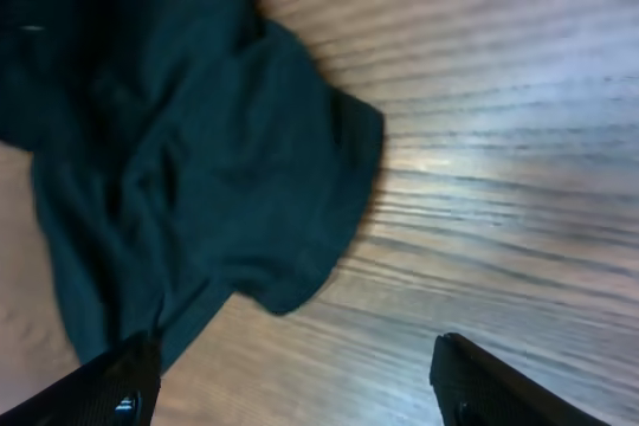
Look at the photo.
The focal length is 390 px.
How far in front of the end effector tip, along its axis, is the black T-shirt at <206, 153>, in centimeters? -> Close to 13.5cm.
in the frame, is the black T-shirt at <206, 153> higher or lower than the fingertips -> The black T-shirt at <206, 153> is higher in the frame.
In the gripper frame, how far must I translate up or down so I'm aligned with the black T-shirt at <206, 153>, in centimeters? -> Just 1.2cm up.
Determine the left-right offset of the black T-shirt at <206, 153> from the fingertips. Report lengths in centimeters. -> Just about 5.1cm left.
